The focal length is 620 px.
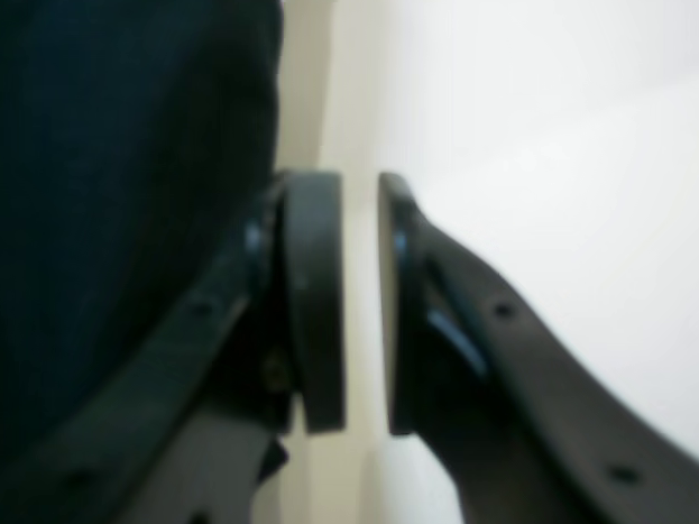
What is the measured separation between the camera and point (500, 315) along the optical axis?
0.079m

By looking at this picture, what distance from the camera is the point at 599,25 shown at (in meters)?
0.202

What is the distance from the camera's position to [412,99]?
190 mm

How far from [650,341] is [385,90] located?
4.24 inches

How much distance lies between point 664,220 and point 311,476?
128 mm

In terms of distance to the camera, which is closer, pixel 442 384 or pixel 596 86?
pixel 442 384

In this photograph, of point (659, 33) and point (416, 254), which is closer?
point (416, 254)

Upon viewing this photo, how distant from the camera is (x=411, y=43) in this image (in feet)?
0.644

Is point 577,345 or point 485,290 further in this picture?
point 577,345

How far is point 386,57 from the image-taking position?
0.194 meters

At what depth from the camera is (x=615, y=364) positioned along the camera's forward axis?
0.562 feet

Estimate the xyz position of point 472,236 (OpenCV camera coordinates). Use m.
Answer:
(0.036, -0.007, 0.179)

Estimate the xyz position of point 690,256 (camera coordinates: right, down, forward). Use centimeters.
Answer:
(10.2, -0.2, 18.2)

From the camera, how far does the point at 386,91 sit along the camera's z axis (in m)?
0.191

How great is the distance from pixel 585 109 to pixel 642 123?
0.019 metres

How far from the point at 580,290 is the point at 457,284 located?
10.6 centimetres

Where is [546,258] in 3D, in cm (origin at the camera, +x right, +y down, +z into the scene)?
(5.8, -0.1, 17.9)

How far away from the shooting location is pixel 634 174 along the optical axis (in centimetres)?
18.8

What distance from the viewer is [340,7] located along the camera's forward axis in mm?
198

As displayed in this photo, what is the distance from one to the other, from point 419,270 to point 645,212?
4.85 inches

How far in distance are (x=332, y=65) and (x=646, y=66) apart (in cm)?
10.2
